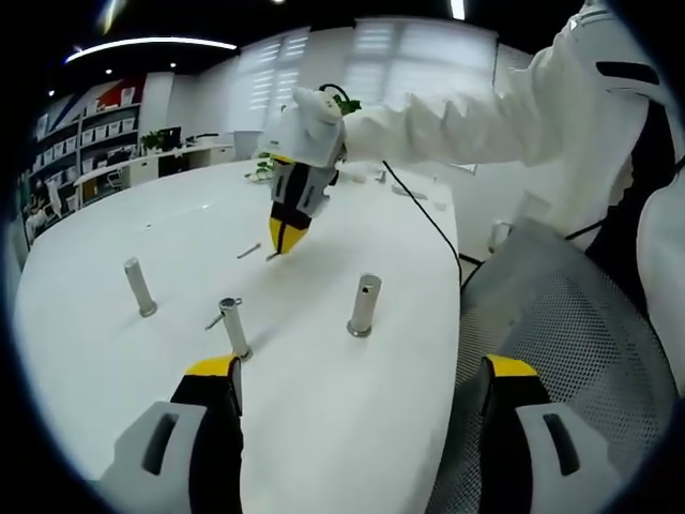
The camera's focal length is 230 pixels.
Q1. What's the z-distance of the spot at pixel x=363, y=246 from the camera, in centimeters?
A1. 40.3 centimeters

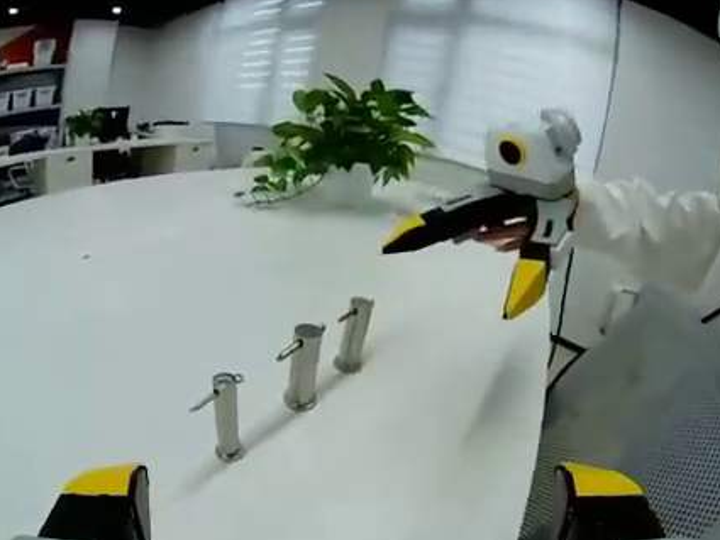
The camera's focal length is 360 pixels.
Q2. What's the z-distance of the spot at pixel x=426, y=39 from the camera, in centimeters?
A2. 221.2 centimeters

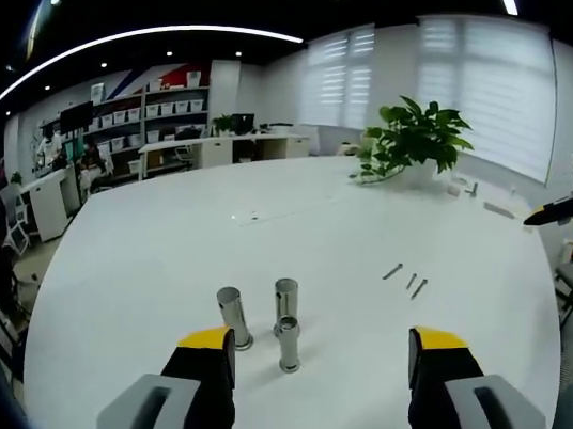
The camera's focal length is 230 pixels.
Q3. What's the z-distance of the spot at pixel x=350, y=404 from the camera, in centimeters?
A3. 12.6 centimeters

